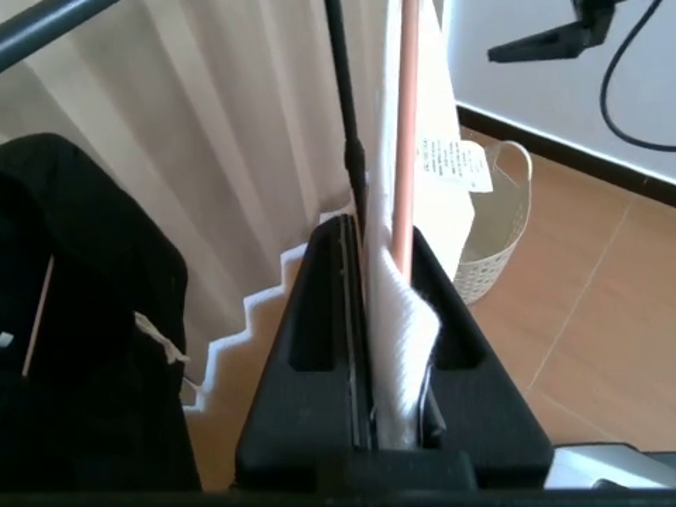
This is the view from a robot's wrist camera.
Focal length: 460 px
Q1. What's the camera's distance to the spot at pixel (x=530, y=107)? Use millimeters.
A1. 1454 mm

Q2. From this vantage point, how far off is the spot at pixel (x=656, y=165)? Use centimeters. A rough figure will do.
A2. 132 cm

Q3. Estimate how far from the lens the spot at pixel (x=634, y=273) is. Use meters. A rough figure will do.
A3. 1.27 m

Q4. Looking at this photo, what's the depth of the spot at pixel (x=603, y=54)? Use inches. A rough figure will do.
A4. 47 in

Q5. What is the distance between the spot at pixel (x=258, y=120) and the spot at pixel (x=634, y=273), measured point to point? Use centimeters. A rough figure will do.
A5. 109 cm

